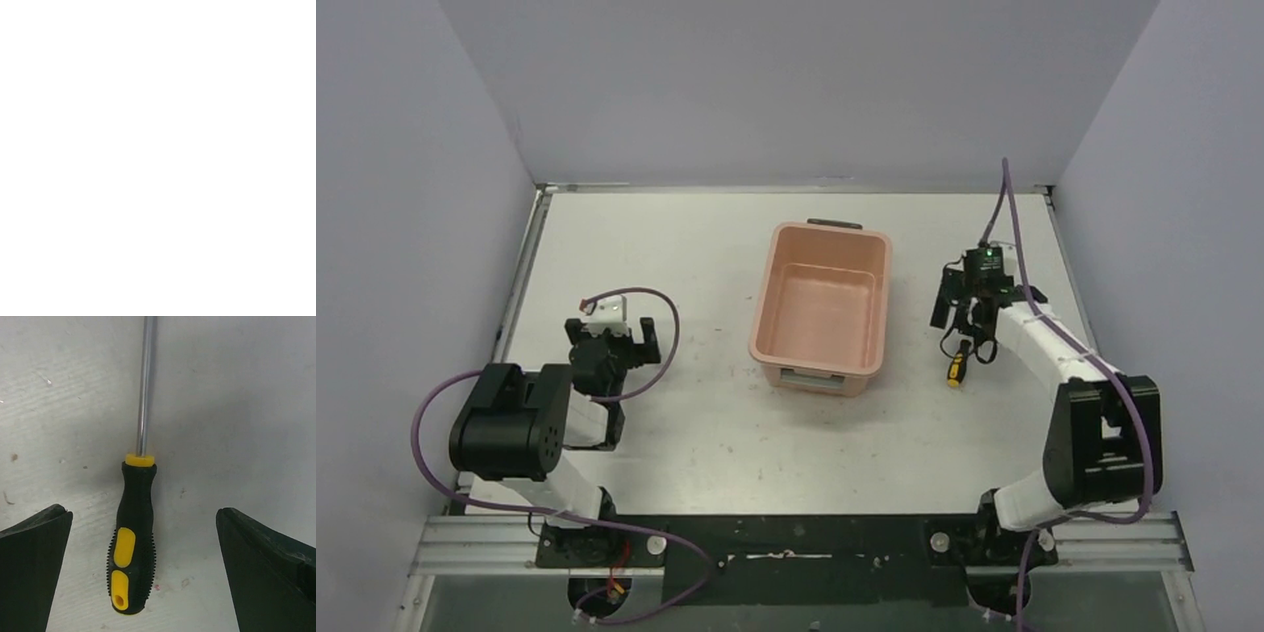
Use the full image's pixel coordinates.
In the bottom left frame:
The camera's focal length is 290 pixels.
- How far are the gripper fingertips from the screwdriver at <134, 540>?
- Approximately 2.5 cm.
